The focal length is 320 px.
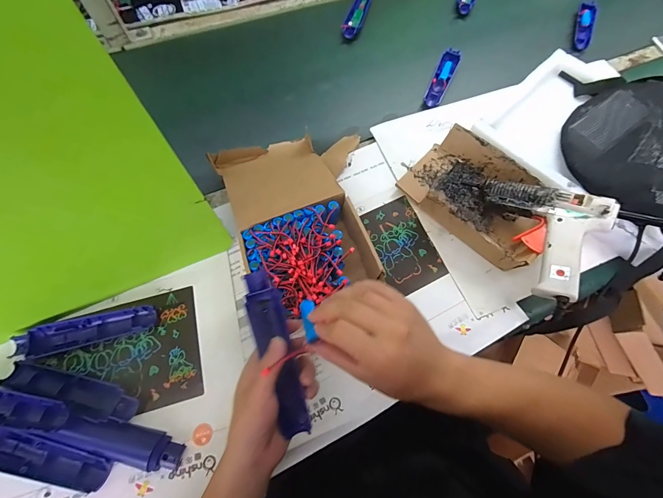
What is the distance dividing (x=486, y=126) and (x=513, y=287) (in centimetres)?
26.8

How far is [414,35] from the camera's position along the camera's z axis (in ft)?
2.19

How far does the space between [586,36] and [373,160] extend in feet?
1.89

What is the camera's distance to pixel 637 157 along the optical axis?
474 millimetres

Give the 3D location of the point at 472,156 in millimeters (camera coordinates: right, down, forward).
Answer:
(240, -157, 525)

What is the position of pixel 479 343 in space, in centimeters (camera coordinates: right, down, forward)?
(19.9, 12.6, 42.0)

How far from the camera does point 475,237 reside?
438 millimetres

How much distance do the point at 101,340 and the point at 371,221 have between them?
0.40 metres

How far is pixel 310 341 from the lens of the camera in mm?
283

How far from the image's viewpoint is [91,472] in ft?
1.16

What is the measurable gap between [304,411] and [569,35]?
898 mm

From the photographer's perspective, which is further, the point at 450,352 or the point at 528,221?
the point at 528,221

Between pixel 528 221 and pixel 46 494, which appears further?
pixel 528 221

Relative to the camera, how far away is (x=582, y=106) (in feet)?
1.79

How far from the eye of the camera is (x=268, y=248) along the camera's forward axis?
16.60 inches

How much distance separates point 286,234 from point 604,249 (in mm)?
495

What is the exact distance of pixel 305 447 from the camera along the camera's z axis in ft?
1.24

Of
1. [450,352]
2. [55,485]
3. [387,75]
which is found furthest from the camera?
[387,75]

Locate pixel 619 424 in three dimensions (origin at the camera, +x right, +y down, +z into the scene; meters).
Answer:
(0.241, 0.146, 0.258)

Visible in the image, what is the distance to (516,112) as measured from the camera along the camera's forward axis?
0.55 meters

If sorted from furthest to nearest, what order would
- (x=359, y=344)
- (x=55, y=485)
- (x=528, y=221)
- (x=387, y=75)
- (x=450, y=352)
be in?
(x=387, y=75) → (x=528, y=221) → (x=55, y=485) → (x=450, y=352) → (x=359, y=344)

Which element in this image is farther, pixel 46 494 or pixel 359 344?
pixel 46 494

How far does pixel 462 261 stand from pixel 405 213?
114mm
